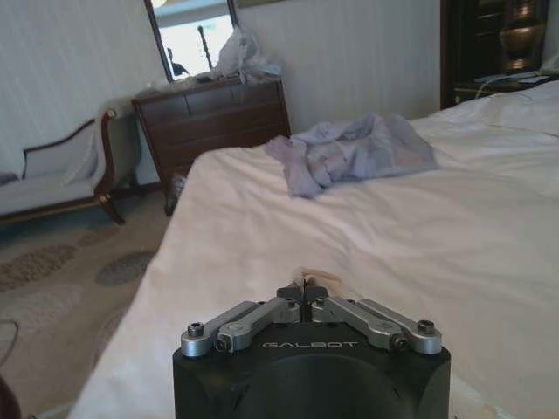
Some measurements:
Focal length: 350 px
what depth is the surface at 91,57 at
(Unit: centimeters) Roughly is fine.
286 centimeters
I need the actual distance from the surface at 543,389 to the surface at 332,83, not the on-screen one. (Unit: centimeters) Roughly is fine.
320 centimeters
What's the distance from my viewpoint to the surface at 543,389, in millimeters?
305 millimeters
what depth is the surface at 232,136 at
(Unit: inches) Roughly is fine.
109 inches
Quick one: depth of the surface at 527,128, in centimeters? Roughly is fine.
101 centimeters
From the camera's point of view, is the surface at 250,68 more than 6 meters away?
no
